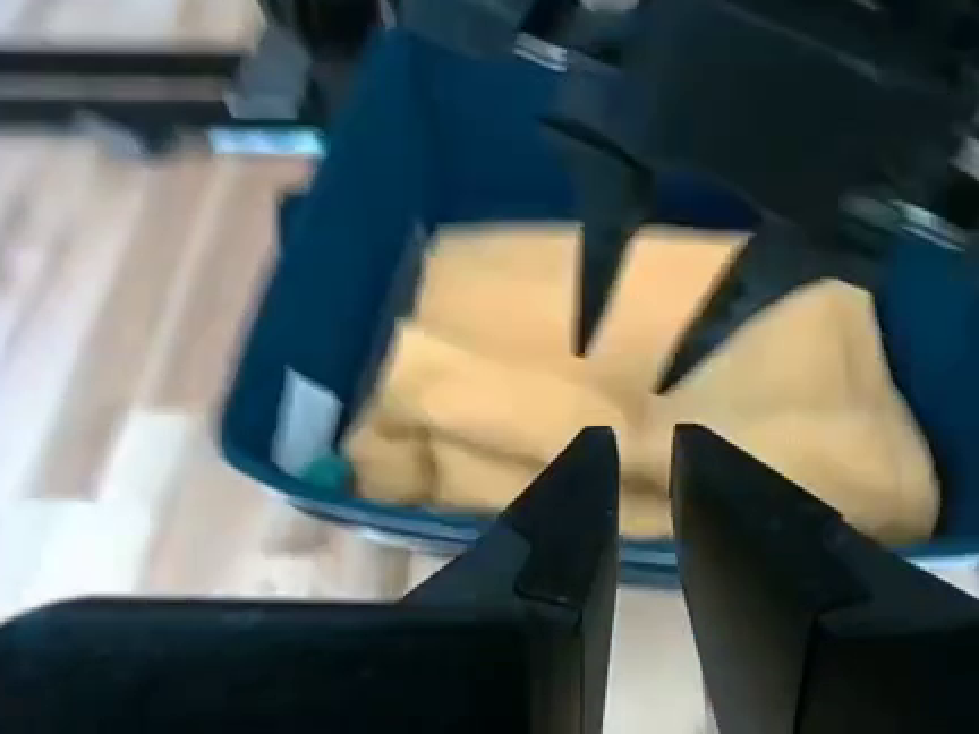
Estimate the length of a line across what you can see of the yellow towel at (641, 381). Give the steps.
Physical size: about 23.7 cm
Opposite edges: (381, 374), (893, 388)
Apparent size = sqrt((893 - 381)^2 + (388 - 374)^2) = 512 px
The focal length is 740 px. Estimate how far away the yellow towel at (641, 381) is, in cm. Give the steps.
Depth = focal length * physical size / apparent size = 740 * 23.7 / 512 = 34.3 cm
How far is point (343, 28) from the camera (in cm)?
46.0
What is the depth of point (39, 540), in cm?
36.2
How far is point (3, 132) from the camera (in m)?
0.532
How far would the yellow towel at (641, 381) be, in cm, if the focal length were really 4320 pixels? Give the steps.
Depth = focal length * physical size / apparent size = 4320 * 23.7 / 512 = 200.0 cm
